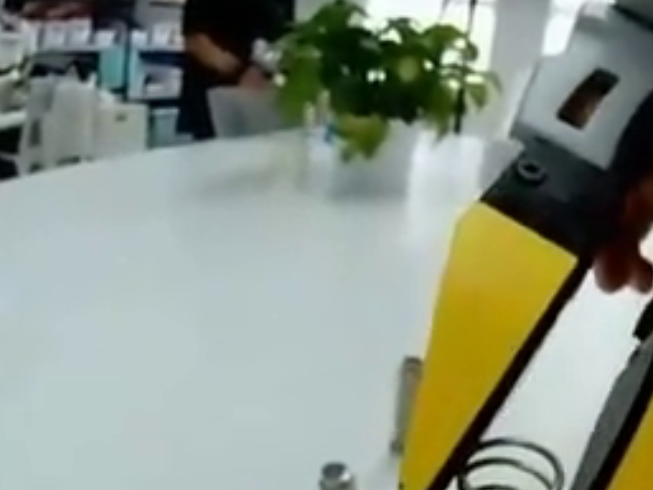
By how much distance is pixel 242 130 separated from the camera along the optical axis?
155.0 cm

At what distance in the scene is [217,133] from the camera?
1563mm

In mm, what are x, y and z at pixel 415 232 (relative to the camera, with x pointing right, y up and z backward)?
(116, 17, -702)

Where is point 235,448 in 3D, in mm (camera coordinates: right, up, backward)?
(-56, -109, -285)

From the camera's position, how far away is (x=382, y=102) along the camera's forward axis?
2.819ft

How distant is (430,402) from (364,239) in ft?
1.939

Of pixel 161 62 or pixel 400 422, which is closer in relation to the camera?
pixel 400 422

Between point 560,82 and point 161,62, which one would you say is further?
point 161,62

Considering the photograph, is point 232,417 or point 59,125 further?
point 59,125

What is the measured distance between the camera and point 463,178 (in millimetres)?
1122

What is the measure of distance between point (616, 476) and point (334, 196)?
0.827 m

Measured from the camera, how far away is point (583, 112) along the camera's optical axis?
0.101 meters

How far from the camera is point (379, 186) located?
0.897m

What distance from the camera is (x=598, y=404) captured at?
0.315 metres

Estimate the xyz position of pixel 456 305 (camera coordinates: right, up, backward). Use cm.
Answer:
(1.9, -0.9, -7.8)

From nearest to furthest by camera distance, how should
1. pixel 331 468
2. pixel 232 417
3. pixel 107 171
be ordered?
pixel 331 468 < pixel 232 417 < pixel 107 171

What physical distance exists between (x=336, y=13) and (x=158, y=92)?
411.2cm

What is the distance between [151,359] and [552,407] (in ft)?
0.930

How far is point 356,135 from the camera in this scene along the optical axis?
0.850 metres

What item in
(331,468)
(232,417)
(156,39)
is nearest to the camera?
(331,468)

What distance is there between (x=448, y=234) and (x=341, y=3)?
0.493 metres

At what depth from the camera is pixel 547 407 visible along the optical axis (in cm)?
31.6

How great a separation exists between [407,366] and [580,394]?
150 mm
